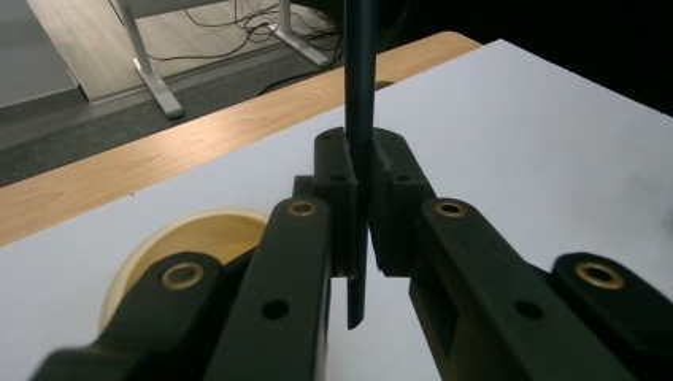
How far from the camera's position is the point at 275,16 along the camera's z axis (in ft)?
7.760

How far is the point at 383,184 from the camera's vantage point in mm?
88

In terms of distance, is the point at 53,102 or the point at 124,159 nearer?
the point at 124,159

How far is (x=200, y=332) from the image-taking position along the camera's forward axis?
55 mm

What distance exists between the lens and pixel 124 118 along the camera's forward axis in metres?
1.495

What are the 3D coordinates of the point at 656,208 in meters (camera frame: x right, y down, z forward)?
(0.323, 0.018, 0.346)

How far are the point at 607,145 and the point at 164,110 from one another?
156.5 cm

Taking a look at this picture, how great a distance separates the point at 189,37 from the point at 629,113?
221.7 cm

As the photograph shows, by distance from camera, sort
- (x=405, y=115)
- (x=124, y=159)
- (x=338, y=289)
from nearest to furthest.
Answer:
(x=338, y=289)
(x=124, y=159)
(x=405, y=115)

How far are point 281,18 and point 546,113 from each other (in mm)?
1933

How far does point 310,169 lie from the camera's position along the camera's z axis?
348 millimetres

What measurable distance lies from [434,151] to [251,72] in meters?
1.682

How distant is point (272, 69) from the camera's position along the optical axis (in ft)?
6.209

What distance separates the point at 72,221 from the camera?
0.285m

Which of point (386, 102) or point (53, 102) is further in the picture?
point (53, 102)

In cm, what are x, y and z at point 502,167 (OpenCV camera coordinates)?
(17.9, -2.5, 37.1)

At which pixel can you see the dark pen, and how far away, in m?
(359, 119), 0.101 m

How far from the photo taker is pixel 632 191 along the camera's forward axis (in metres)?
0.361
